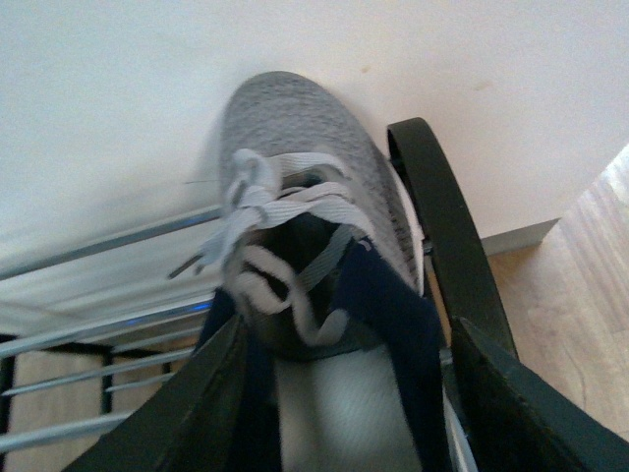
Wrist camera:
Tell me the distance from the camera to the point at (x=172, y=450). [centimeters] Format: JSON
Answer: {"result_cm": 6.3}
Tell me the distance from the camera to the point at (x=490, y=420). [centimeters] Format: JSON
Answer: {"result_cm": 8.0}
Tell me the distance from the camera to the point at (x=609, y=364). [centimeters] Format: JSON
Answer: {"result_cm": 63.0}
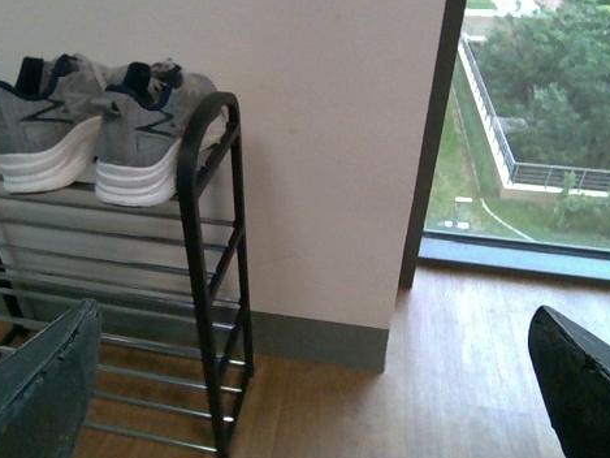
Tell me the distance from the camera to the point at (x=307, y=132). [centimeters] Format: JSON
Answer: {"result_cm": 66.6}
Tell me the distance from the camera to the point at (x=13, y=426). [centimeters] Format: JSON
Answer: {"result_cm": 7.0}
Tell me the distance from the camera to the point at (x=124, y=91). [centimeters] Format: JSON
Answer: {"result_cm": 48.8}
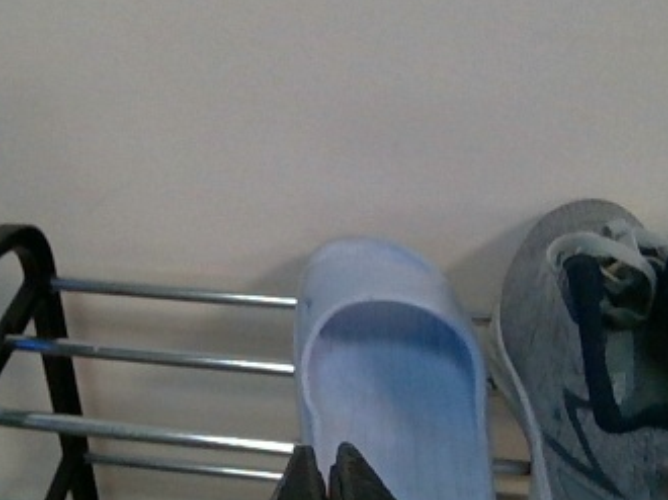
Tell me the distance from the camera to the point at (x=644, y=167). [centimeters] Format: JSON
Answer: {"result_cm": 46.8}
Tell me the distance from the camera to the point at (x=100, y=272). [centimeters] Format: JSON
Answer: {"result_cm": 51.7}
Tell me the distance from the camera to the point at (x=49, y=332). [centimeters] Format: JSON
Answer: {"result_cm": 48.7}
